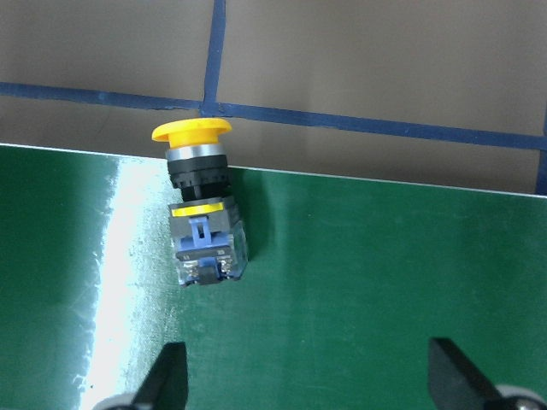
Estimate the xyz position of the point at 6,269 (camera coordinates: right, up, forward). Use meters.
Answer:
(-0.151, -0.036, 0.223)

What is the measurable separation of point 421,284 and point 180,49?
0.23 m

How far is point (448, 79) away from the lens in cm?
28.2

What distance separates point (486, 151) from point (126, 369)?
0.899 ft

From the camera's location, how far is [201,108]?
0.946ft

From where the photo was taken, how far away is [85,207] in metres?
0.22

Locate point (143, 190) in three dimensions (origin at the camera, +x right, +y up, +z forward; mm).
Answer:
(-74, 8, 221)

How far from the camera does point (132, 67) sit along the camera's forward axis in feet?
0.95

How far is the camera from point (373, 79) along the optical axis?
28.4 centimetres

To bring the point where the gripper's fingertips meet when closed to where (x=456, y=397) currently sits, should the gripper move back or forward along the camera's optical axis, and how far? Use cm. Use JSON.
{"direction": "back", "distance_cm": 3.8}

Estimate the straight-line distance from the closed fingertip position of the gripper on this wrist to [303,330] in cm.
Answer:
6.1

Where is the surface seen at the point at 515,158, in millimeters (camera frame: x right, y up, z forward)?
(171, 33, 281)

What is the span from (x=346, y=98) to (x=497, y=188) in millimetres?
125

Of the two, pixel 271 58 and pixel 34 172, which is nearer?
pixel 34 172

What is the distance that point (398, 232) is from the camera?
218 millimetres

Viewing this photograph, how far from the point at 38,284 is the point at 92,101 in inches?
5.47

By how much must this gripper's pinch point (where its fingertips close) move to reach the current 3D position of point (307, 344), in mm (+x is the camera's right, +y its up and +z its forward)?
(6, -20, 60)

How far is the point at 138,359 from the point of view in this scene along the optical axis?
0.22 m

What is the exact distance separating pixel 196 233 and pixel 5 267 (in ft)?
0.39

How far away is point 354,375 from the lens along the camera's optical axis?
0.716 ft

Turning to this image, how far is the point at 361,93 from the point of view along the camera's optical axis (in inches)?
11.20

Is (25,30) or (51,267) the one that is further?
(25,30)

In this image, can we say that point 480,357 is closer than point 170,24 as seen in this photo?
Yes

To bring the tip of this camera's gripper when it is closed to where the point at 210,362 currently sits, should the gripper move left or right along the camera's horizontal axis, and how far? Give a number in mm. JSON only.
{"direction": "left", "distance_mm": 48}

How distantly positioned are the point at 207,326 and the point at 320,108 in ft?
0.55
